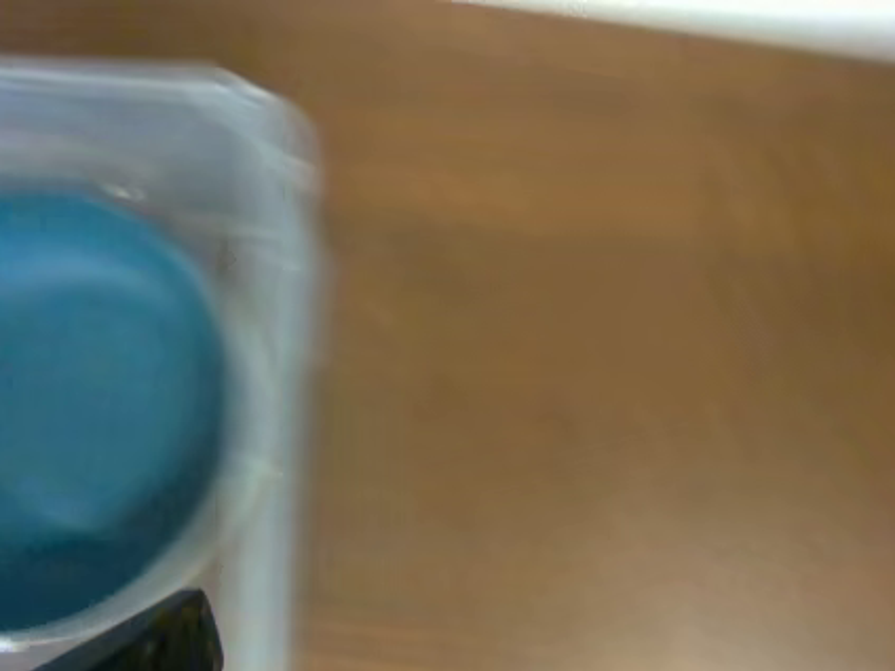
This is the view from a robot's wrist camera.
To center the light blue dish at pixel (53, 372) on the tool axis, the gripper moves 260 millimeters to the left and 74 millimeters down.
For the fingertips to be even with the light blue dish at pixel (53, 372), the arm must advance 250 millimeters.
